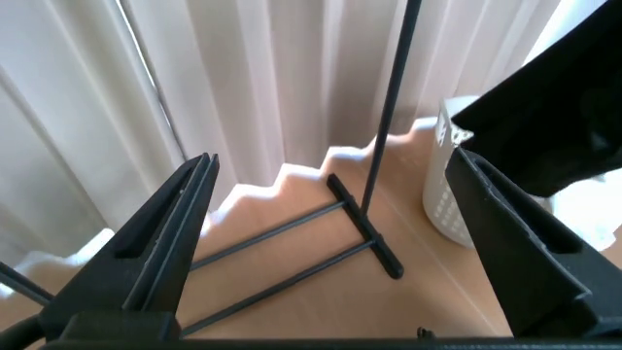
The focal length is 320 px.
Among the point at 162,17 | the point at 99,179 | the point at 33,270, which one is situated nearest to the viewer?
the point at 162,17

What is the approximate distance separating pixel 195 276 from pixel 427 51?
954mm

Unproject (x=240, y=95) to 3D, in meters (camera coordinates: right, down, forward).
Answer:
(-0.162, -0.190, 0.775)

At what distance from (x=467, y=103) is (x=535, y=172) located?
0.361m

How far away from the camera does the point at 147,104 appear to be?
25.53 inches

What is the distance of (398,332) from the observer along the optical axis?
2.603ft

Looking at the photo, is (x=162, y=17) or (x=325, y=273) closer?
(x=162, y=17)

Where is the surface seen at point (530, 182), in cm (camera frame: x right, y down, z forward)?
(44.5, 1.8, 62.7)

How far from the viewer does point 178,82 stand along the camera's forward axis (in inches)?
26.58

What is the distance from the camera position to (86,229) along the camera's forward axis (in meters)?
0.854

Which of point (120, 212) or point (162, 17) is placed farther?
point (120, 212)

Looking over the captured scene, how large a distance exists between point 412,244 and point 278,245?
16.00 inches

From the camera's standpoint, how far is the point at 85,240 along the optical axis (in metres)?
0.871

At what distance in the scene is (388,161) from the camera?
1190 mm

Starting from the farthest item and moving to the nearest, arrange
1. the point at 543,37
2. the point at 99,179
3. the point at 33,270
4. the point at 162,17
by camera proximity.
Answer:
the point at 543,37, the point at 33,270, the point at 99,179, the point at 162,17

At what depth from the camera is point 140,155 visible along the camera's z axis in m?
0.781

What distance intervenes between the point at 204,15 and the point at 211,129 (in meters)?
0.287

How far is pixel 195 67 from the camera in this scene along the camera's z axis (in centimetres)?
70.3

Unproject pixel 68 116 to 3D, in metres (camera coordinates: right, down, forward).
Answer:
(-0.467, -0.112, 0.617)

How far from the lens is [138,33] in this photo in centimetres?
55.8

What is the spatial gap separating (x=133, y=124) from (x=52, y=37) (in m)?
0.209

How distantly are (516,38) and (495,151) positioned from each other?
2.486ft

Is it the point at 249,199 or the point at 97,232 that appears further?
the point at 249,199
